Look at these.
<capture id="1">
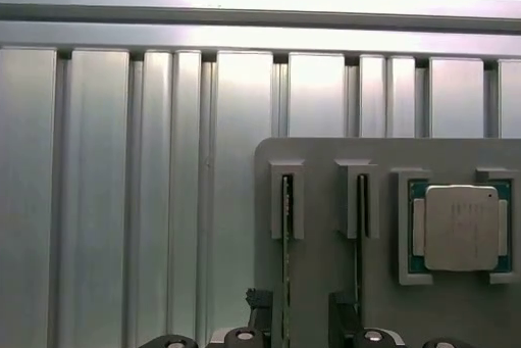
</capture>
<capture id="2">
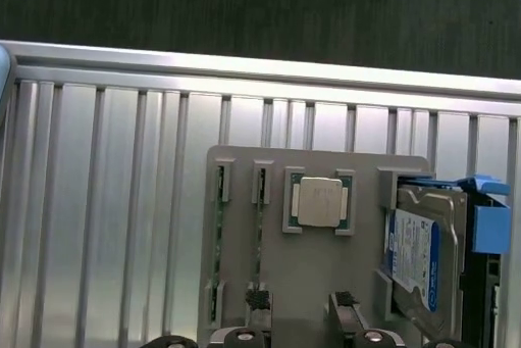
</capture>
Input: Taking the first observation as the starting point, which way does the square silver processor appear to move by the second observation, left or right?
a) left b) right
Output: a
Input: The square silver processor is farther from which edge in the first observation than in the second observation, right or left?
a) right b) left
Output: b
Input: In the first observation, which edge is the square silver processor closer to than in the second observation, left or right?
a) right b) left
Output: a
